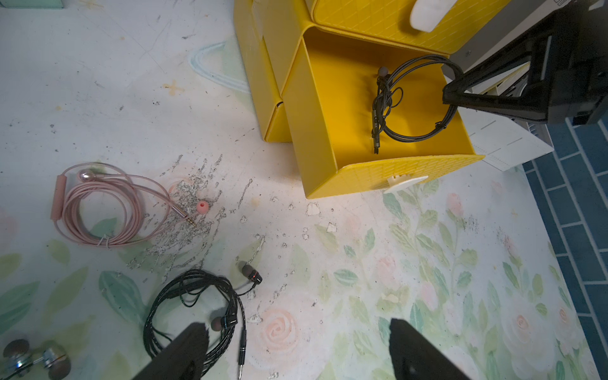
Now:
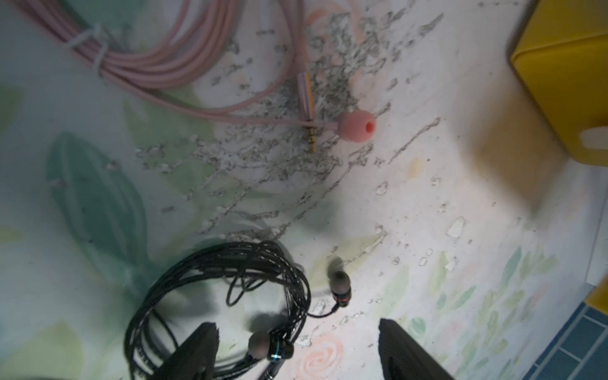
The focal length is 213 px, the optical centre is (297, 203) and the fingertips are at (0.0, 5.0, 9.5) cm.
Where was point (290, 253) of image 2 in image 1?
[212, 272]
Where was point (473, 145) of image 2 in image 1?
[282, 174]
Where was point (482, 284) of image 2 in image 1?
[377, 225]
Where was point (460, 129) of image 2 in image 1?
[267, 174]
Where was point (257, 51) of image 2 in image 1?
[155, 211]
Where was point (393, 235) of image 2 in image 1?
[270, 234]
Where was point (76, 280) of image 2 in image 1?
[118, 328]
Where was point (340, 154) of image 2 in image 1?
[210, 219]
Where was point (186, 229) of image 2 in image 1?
[156, 284]
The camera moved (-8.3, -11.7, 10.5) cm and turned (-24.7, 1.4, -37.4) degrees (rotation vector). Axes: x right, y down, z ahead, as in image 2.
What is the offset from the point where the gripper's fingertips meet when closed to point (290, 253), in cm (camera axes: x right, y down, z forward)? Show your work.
In image 1: (212, 272)
Lens distortion: small
Without the rotation = (212, 272) rotated by (24.7, -1.4, 37.4) degrees = (210, 116)
Parallax in y = 116 - 253 = -137 px
Pixels from centre = 116 - 203 = -87 px
Depth = (focal length · move down - pixels from centre · move ahead) / parallax = (213 · (-11.7) - (-87) · 10.5) / (-137) = (-2492.1 - (-913.5)) / (-137) = -1578.6 / (-137) = 11.5 cm
Right of the camera ≈ -0.4 cm
Down from the camera ≈ 2.5 cm
Offset = (right, down, depth) - fingertips = (-0.4, 2.5, 11.5) - (0.0, 5.0, 9.5) = (-0.4, -2.5, 2.0) cm
Between the fingers? no
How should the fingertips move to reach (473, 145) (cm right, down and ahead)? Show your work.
In image 1: (282, 174)
Lens distortion: small
Without the rotation = (282, 174) rotated by (24.7, -1.4, 37.4) degrees = (331, 69)
Parallax in x = 331 - 473 = -142 px
Pixels from centre = 331 - 297 = 34 px
Depth = (focal length · move right - pixels from centre · move ahead) / parallax = (213 · (-8.3) - 34 · 10.5) / (-142) = (-1767.9 - 357) / (-142) = -2124.9 / (-142) = 15.0 cm
Right of the camera ≈ 12.5 cm
Down from the camera ≈ -3.8 cm
Offset = (right, down, depth) - fingertips = (12.5, -3.8, 15.0) - (0.0, 5.0, 9.5) = (12.5, -8.8, 5.5) cm
Between the fingers? no
